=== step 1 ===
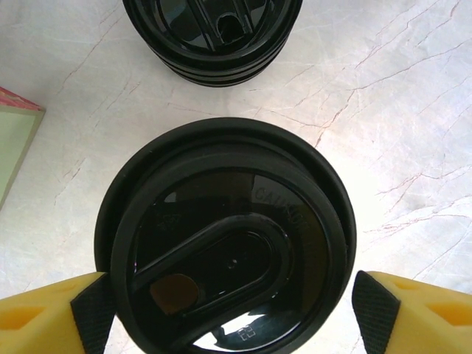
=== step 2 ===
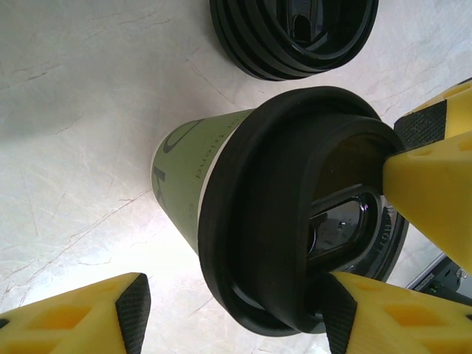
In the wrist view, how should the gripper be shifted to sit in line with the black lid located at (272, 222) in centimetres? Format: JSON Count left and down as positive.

{"left_cm": -1.0, "down_cm": -3.0}

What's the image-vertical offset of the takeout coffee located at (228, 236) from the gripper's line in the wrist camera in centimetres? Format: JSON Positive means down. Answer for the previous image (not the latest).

{"down_cm": -1.5}

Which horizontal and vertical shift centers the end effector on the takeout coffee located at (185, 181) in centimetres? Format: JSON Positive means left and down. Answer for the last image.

{"left_cm": 1.8, "down_cm": -2.4}

